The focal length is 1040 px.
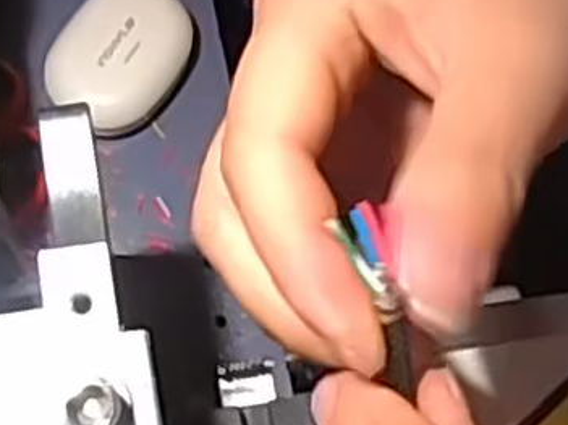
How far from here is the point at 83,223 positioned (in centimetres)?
20.6

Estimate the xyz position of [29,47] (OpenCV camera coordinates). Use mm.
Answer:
(-97, -63, 384)

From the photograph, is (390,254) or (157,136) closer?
(390,254)

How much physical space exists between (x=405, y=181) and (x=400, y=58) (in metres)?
0.03

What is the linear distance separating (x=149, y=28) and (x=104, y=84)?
27 mm

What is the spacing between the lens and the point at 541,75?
0.18 m

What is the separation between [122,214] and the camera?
373 millimetres

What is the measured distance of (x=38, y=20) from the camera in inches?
15.29

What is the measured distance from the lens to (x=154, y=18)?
373 mm

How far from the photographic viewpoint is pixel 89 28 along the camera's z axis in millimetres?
369

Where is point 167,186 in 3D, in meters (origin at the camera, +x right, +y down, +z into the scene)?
(-0.043, -0.010, 0.380)

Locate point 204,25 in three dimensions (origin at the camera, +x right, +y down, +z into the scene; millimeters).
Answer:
(-31, -72, 395)

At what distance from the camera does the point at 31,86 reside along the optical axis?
1.248ft

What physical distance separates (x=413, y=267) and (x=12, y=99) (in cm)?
24.6

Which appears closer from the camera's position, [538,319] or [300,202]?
[300,202]

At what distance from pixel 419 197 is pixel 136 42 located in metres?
0.22

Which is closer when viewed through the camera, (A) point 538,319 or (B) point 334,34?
(B) point 334,34

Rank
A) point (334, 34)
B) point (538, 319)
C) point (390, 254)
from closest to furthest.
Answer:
point (390, 254) → point (334, 34) → point (538, 319)

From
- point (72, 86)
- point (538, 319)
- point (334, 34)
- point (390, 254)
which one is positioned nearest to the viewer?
point (390, 254)

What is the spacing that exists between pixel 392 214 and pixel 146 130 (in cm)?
22.5

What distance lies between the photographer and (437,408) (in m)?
0.17

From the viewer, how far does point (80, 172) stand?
0.21 metres

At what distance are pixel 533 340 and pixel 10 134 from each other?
21.2cm
